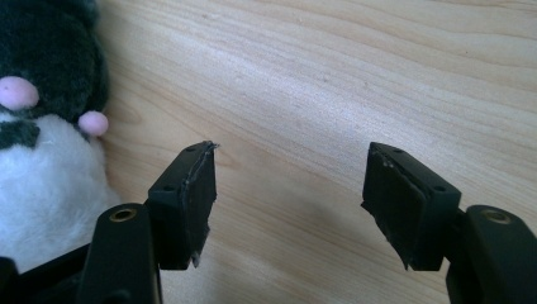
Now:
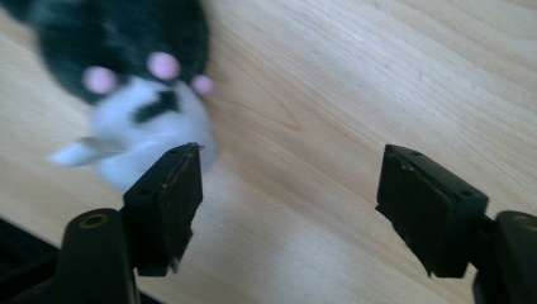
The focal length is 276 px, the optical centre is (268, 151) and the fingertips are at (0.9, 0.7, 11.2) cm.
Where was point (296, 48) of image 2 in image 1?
[219, 76]
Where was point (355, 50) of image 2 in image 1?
[285, 68]
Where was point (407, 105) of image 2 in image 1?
[360, 120]
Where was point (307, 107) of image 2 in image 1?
[239, 138]
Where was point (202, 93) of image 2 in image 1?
[91, 131]
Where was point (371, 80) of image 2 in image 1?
[310, 97]
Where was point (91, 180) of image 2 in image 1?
out of view
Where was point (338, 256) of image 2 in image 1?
out of view
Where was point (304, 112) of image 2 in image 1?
[237, 144]
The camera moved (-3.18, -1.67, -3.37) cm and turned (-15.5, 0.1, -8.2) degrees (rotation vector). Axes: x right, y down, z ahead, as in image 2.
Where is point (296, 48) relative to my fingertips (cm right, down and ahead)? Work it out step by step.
Same point in image 1: (219, 76)
Lens distortion: small
Corrected for the turn = (219, 76) rotated by (15.5, -0.1, 8.2) degrees = (231, -20)
Disparity in y = -20 - 48 = -68 px
Pixels from centre = -20 - 151 = -171 px
Depth = (focal length * move down - pixels from centre * move ahead) / disparity = (276 * (-1.67) - (-171) * (-3.37)) / (-68) = (-460.92 - 576.27) / (-68) = -1037.19 / (-68) = 15.3 cm
Right of the camera = (x - centre x) * depth / focal length = (296 - 268) * 15.3 / 276 = 1.6 cm
Down from the camera = (y - centre y) * depth / focal length = (48 - 151) * 15.3 / 276 = -5.7 cm
From the fingertips = (right, down, depth) - fingertips = (1.6, -5.7, 15.3) - (0.9, 0.7, 11.2) = (0.7, -6.4, 4.1) cm
Would the fingertips close on that exact spot? no
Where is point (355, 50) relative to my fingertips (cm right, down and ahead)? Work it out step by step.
Same point in image 1: (285, 68)
Lens distortion: small
Corrected for the turn = (285, 68) rotated by (15.5, -0.1, 8.2) degrees = (306, -19)
Disparity in y = -19 - 50 = -69 px
Pixels from centre = -19 - 151 = -170 px
Depth = (focal length * move down - pixels from centre * move ahead) / disparity = (276 * (-1.67) - (-170) * (-3.37)) / (-69) = (-460.92 - 572.9) / (-69) = -1033.82 / (-69) = 15.0 cm
Right of the camera = (x - centre x) * depth / focal length = (355 - 268) * 15.0 / 276 = 4.7 cm
Down from the camera = (y - centre y) * depth / focal length = (50 - 151) * 15.0 / 276 = -5.5 cm
From the fingertips = (right, down, depth) - fingertips = (4.7, -5.5, 15.0) - (0.9, 0.7, 11.2) = (3.8, -6.2, 3.8) cm
Would the fingertips close on that exact spot? no
